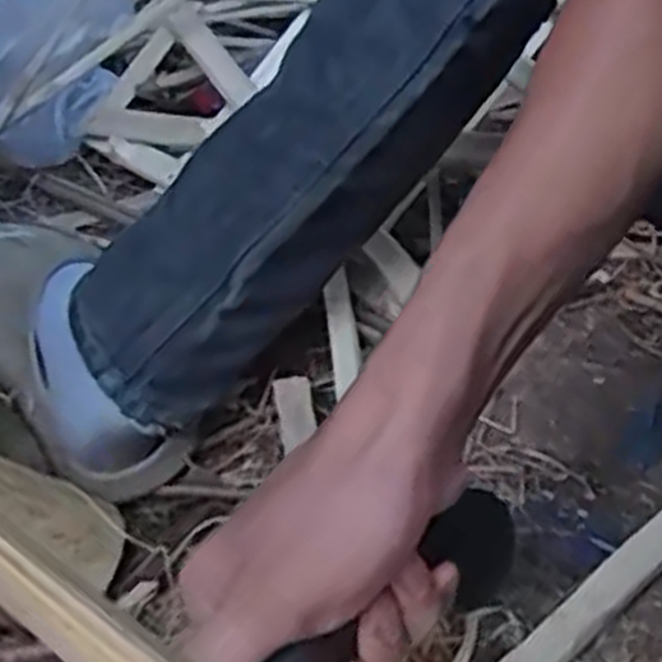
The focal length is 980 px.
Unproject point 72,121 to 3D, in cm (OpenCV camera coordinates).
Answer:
(-23.4, -19.1, 89.2)

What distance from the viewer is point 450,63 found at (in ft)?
1.67

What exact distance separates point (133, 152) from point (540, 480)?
50.2 cm

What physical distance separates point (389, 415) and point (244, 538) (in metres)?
0.06

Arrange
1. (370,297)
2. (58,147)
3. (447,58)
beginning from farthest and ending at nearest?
(58,147) > (370,297) > (447,58)

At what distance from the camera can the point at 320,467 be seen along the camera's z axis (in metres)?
0.31

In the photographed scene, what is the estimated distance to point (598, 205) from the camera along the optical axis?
346mm

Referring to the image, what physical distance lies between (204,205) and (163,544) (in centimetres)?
19.0

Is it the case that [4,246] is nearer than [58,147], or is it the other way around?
[4,246]

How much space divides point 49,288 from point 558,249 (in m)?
0.38

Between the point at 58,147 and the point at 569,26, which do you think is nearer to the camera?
the point at 569,26

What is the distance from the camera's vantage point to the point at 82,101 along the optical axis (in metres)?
0.89

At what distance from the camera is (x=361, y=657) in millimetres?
326

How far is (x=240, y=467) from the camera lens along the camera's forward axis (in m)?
0.64

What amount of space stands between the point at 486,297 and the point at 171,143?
58.5cm

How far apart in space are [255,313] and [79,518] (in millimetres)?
142

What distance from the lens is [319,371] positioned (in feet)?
2.18

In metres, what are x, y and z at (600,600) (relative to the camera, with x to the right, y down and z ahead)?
(0.125, 0.123, 0.461)

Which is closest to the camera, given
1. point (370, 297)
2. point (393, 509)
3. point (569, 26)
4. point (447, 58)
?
point (393, 509)

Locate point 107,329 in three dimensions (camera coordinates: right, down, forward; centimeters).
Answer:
(-12.8, -0.2, 58.4)

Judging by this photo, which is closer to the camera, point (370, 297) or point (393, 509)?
point (393, 509)

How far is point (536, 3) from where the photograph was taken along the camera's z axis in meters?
0.50

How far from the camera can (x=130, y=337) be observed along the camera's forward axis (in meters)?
0.58
